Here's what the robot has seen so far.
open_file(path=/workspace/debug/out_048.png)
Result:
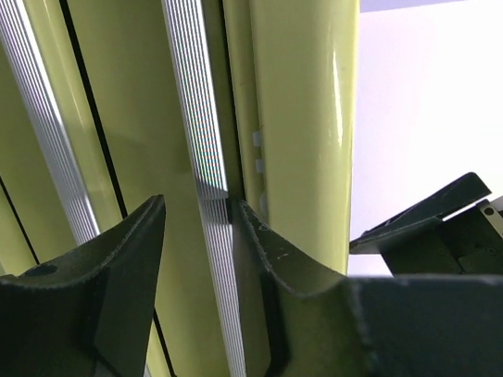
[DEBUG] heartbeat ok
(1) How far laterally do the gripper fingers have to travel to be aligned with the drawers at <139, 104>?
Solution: left by 20 mm
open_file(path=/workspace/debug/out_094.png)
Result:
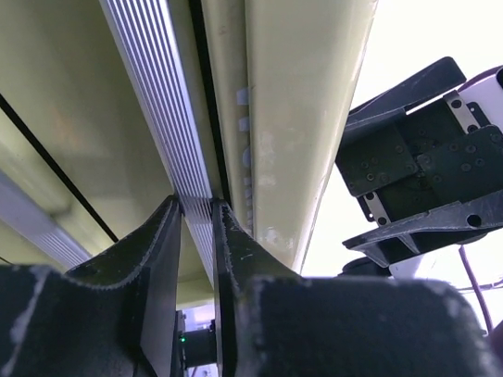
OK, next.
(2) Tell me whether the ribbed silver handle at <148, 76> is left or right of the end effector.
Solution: left
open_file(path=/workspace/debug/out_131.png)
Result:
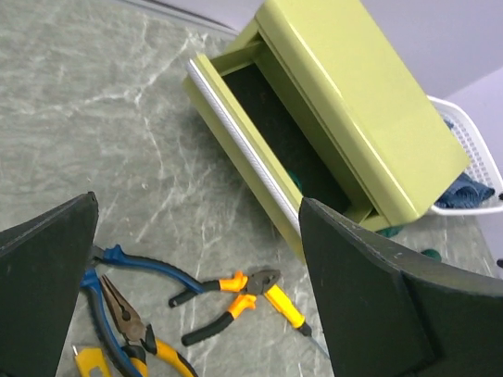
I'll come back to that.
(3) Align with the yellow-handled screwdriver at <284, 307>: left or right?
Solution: right
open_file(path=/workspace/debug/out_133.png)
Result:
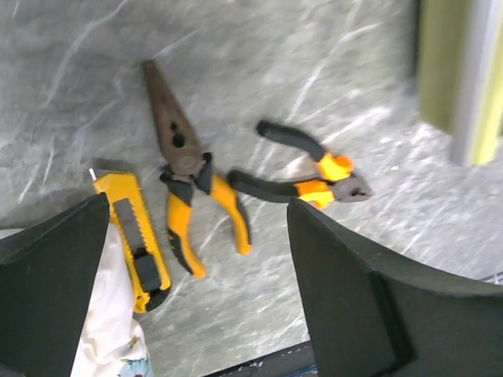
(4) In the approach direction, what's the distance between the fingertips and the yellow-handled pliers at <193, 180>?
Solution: approximately 50 mm
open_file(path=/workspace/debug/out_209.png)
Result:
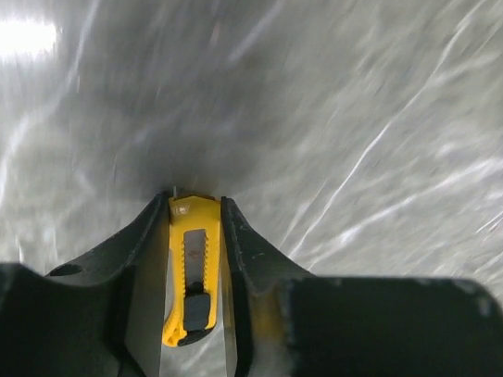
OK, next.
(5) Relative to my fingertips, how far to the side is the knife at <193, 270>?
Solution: left by 3 mm
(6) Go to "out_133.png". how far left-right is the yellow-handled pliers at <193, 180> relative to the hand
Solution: left by 6 mm
